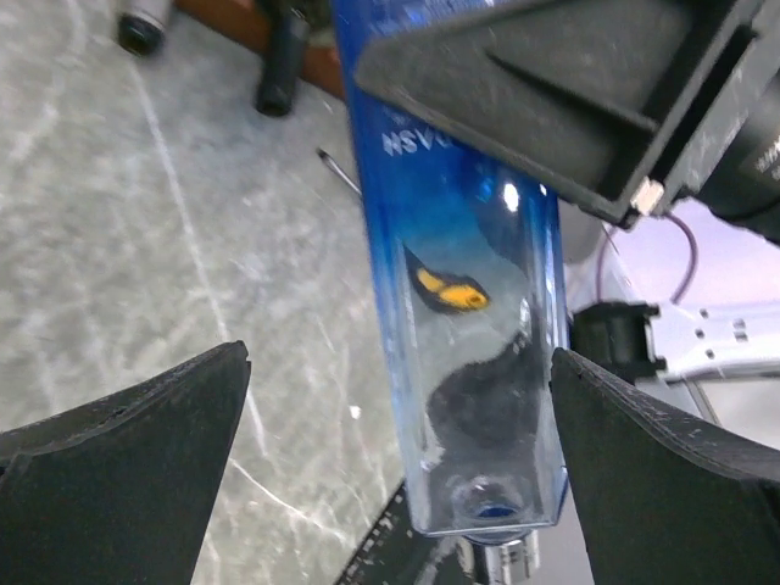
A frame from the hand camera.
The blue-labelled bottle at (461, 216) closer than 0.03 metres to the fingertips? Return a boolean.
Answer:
False
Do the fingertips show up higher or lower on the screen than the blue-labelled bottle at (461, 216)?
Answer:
Lower
